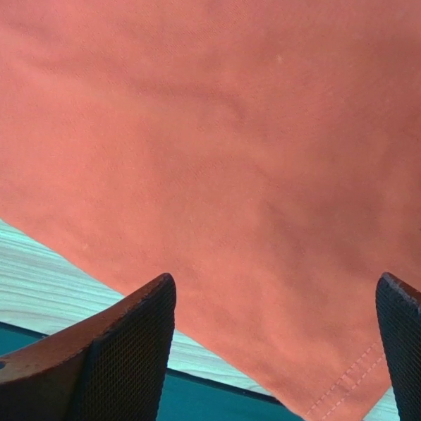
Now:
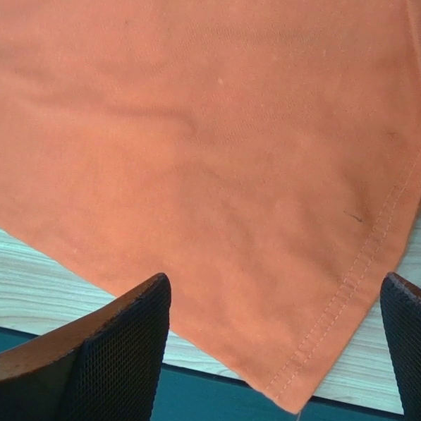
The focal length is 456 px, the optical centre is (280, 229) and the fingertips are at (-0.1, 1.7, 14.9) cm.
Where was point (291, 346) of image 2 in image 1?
[337, 370]
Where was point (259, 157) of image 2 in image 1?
[321, 156]
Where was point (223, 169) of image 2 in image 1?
[273, 167]
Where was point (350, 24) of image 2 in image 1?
out of view
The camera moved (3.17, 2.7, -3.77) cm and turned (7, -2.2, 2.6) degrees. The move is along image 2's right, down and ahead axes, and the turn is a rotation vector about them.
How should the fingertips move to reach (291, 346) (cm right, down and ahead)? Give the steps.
Match in image 1: (337, 370)
Lens distortion: small
Corrected for the turn = (337, 370) rotated by (-7, 2.2, -2.6) degrees = (366, 431)
Disparity in y = 431 − 346 = 85 px
Pixels from centre = 431 − 229 = 202 px
Depth = (focal length × move down − pixels from centre × move ahead) ÷ disparity = (456 × 2.7 − 202 × (-3.77)) ÷ 85 = (1231.2 − (-761.54)) ÷ 85 = 1992.74 ÷ 85 = 23.4 cm
Right of the camera = (x − centre x) × depth ÷ focal length = (291 − 280) × 23.4 ÷ 456 = 0.6 cm
Down from the camera = (y − centre y) × depth ÷ focal length = (346 − 229) × 23.4 ÷ 456 = 6.0 cm
From the fingertips = (right, down, depth) − fingertips = (0.6, 6.0, 23.4) − (-0.1, 1.7, 14.9) = (0.7, 4.3, 8.5) cm
If I closed now, would that point be between the fingertips? no
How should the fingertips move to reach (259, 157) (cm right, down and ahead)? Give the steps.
Match in image 1: (321, 156)
Lens distortion: small
Corrected for the turn = (321, 156) rotated by (-7, 2.2, -2.6) degrees = (336, 210)
Disparity in x = 336 − 259 = 77 px
Pixels from centre = 336 − 280 = 56 px
Depth = (focal length × move right − pixels from centre × move ahead) ÷ disparity = (456 × 3.17 − 56 × (-3.77)) ÷ 77 = (1445.52 − (-211.12)) ÷ 77 = 1656.64 ÷ 77 = 21.5 cm
Right of the camera = (x − centre x) × depth ÷ focal length = (259 − 280) × 21.5 ÷ 456 = -1.0 cm
Down from the camera = (y − centre y) × depth ÷ focal length = (157 − 229) × 21.5 ÷ 456 = -3.4 cm
From the fingertips = (right, down, depth) − fingertips = (-1.0, -3.4, 21.5) − (-0.1, 1.7, 14.9) = (-0.9, -5.1, 6.6) cm
If I closed now, would that point be between the fingertips? no
